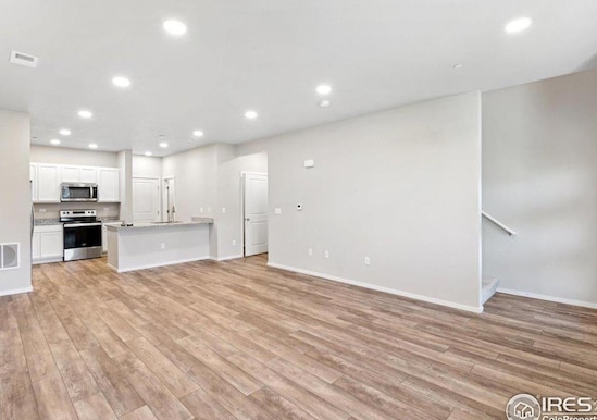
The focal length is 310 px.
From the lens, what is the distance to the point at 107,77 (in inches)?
127

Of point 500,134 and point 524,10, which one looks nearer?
point 524,10

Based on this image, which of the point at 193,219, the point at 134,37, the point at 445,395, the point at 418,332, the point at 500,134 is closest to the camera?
the point at 445,395

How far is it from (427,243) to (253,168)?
15.6ft

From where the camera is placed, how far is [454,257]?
388 centimetres

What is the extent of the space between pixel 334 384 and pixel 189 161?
6.72 m

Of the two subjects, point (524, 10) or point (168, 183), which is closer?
point (524, 10)

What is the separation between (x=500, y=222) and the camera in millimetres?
4593

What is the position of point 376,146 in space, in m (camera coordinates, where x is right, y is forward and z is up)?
(1.16, 4.57, 0.94)

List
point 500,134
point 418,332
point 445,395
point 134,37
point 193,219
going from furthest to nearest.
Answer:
point 193,219
point 500,134
point 418,332
point 134,37
point 445,395

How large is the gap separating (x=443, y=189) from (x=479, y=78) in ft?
4.27

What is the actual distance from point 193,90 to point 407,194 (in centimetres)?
308

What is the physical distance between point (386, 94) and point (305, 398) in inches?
133

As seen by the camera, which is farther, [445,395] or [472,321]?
[472,321]

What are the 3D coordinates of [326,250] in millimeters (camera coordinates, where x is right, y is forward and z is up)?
(484, 5264, -709)

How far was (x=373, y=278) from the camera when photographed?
4635mm

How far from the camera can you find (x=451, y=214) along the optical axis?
3.89 meters

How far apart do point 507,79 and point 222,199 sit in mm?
5409

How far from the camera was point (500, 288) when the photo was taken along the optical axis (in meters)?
4.57

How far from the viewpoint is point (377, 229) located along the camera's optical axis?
180 inches

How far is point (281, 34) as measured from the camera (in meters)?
2.45

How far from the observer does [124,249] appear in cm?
575

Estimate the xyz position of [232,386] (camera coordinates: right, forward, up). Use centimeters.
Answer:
(-48, 214, -126)
